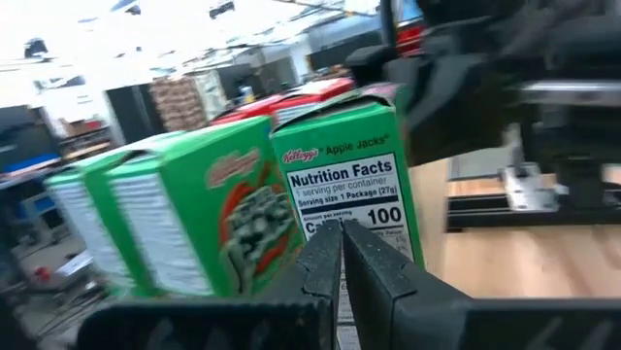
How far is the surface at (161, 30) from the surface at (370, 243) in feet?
19.4

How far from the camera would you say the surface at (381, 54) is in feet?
0.8

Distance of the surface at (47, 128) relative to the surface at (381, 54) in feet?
10.3

